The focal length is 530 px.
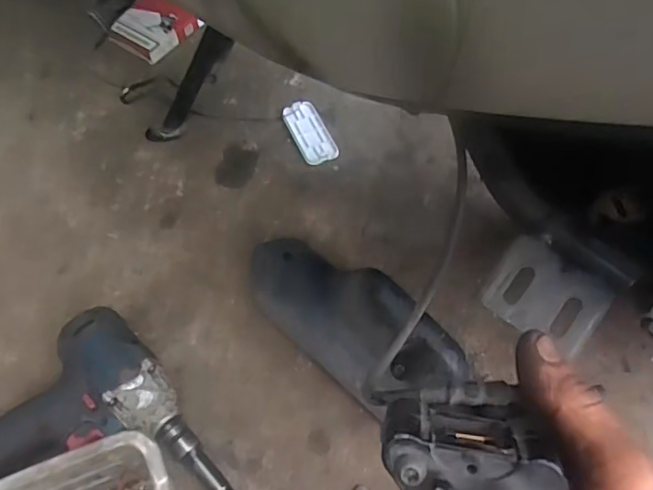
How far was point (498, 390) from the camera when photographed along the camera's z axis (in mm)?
234

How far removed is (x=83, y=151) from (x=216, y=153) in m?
0.165

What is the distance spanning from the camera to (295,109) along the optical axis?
664 mm

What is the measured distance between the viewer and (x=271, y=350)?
507 mm

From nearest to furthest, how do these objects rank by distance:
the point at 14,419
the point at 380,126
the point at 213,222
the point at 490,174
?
1. the point at 490,174
2. the point at 14,419
3. the point at 213,222
4. the point at 380,126

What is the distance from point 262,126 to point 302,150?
0.215 ft

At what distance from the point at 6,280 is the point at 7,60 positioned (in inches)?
13.97

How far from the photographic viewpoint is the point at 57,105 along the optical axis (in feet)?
2.210

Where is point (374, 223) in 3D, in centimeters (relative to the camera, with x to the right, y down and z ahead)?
(5.4, -2.4, 59.5)

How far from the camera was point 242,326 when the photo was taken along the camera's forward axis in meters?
0.524

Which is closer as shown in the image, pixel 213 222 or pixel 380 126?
pixel 213 222

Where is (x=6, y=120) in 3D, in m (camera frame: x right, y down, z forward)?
(-0.407, -0.158, 0.668)

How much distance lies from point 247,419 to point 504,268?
27.5 cm

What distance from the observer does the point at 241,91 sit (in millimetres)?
679

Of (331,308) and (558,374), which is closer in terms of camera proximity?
(558,374)

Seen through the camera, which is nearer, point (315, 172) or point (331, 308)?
point (331, 308)

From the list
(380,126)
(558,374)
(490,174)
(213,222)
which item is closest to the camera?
(558,374)

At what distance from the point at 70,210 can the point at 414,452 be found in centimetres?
52.6

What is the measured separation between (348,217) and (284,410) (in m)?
0.224

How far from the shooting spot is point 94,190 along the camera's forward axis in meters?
0.616

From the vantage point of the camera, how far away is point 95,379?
0.452 metres

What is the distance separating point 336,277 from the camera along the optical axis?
0.504 m

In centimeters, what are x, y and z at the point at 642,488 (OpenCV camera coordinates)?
(10.9, 8.4, 18.4)
